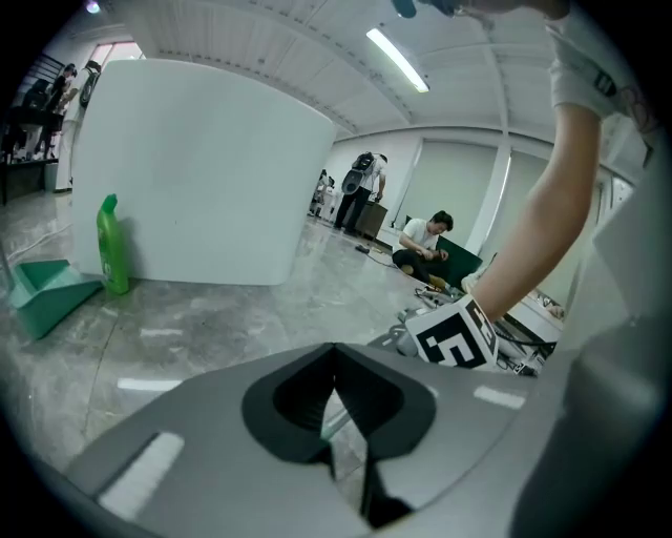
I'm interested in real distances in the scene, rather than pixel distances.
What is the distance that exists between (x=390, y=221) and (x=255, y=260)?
3085 millimetres

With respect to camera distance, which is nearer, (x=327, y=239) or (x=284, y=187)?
(x=284, y=187)

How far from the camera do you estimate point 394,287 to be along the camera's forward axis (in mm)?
963

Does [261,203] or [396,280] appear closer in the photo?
[261,203]

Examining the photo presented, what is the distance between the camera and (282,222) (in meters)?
0.453

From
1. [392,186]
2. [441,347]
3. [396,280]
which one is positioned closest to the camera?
[441,347]

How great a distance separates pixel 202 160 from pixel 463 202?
314.0 cm

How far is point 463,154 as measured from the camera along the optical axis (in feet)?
6.423

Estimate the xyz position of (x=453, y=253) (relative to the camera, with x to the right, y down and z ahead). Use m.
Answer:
(1.381, -0.196, 1.601)

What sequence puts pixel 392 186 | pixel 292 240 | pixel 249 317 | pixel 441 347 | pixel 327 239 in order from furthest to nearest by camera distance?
pixel 392 186 > pixel 327 239 > pixel 292 240 > pixel 249 317 > pixel 441 347

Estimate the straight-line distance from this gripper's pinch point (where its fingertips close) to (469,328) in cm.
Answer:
11.0

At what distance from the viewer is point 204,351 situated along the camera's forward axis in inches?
9.61

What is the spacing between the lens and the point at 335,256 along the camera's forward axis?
1.157m

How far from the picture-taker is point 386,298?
759 mm

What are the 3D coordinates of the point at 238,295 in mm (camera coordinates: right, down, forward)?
(-288, 76, 436)

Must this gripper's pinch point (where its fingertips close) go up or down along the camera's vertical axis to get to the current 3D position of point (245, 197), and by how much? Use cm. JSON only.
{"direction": "up", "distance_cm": 24.7}

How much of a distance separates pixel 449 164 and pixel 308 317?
3.419m

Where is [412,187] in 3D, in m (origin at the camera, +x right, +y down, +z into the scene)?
(1.529, -1.639, 2.750)

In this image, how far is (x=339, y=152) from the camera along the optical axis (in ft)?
13.962

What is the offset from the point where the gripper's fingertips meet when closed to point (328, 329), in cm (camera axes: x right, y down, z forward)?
(-2.6, 11.4, 32.5)

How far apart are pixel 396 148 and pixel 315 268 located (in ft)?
11.974

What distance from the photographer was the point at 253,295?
0.460 m

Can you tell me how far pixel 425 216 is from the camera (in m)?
2.582

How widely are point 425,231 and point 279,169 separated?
1600 millimetres

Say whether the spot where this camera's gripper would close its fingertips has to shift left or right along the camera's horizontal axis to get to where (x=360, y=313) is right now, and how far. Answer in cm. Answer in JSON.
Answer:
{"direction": "right", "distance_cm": 8.7}

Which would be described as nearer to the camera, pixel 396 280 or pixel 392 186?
pixel 396 280

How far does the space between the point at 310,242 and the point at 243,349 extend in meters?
1.105
